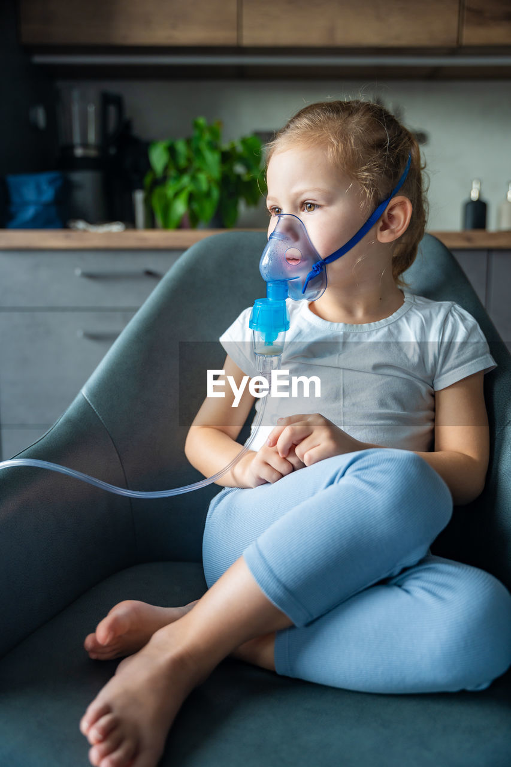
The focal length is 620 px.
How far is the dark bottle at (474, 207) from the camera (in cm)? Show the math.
Edges: (475, 179), (474, 229)
Real size ≈ 18.2 cm
Size in pixels = √((475 - 474)² + (229 - 179)²) = 50 px
Depth = focal length · real size / size in pixels = 620 · 18.2 / 50 = 225.7 cm
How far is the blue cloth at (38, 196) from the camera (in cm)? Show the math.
Edges: (5, 180), (63, 180)
Real size ≈ 19.6 cm
Size in pixels = 63 - 5 = 58 px
Depth = focal length · real size / size in pixels = 620 · 19.6 / 58 = 209.5 cm
